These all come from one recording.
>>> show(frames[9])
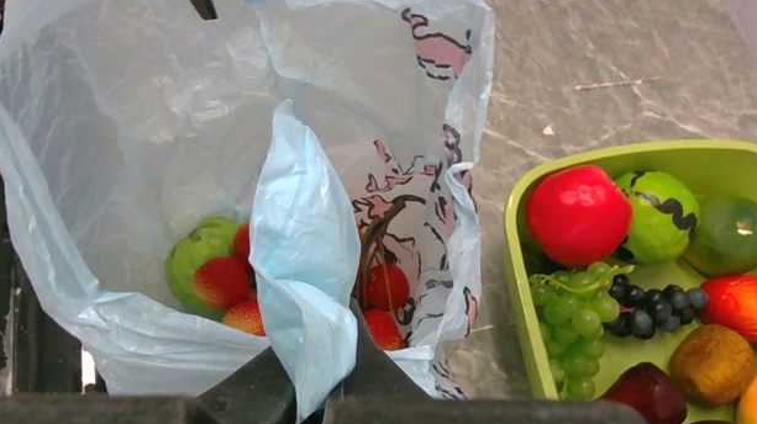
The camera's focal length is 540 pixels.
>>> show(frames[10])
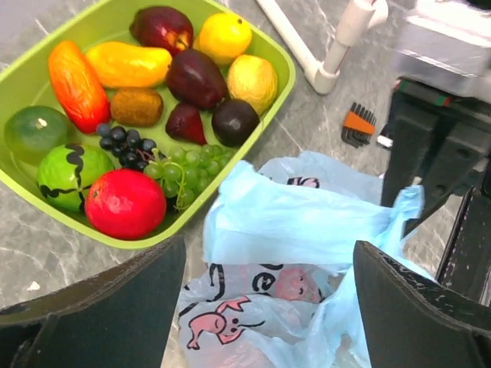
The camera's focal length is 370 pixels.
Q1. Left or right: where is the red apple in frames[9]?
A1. right

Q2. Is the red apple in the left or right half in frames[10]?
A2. left

